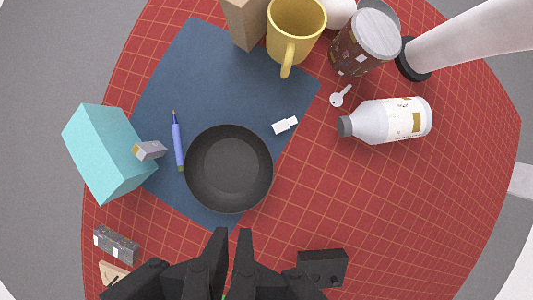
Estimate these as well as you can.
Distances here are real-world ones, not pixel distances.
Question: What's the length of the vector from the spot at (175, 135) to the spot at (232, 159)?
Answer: 9.7 cm

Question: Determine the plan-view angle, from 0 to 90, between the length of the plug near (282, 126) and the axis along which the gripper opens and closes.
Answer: 28°

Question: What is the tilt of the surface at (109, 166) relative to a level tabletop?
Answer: 1°

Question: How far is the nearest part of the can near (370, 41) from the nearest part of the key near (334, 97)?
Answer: 1.0 cm

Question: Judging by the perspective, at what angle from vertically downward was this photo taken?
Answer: 5°

